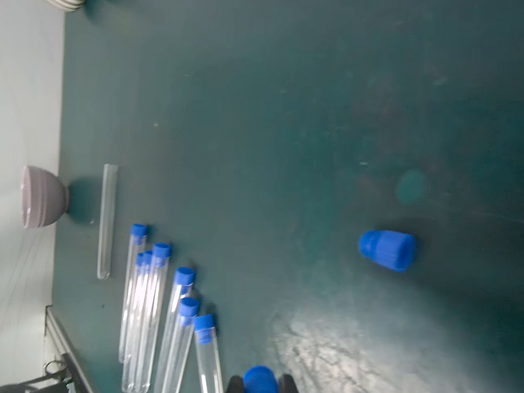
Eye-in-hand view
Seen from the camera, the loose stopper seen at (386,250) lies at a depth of one hundred twenty millimetres.
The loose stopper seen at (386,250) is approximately fifteen millimetres in width.
